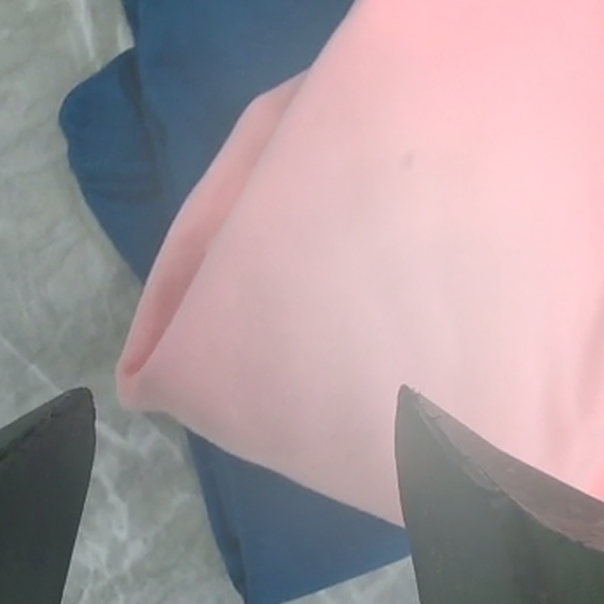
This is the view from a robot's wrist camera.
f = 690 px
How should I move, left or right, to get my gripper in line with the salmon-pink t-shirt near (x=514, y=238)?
right
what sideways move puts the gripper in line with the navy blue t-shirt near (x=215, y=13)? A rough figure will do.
left 1 cm
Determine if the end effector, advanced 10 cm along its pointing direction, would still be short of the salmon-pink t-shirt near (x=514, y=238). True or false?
false
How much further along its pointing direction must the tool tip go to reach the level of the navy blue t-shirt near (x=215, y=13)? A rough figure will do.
around 11 cm
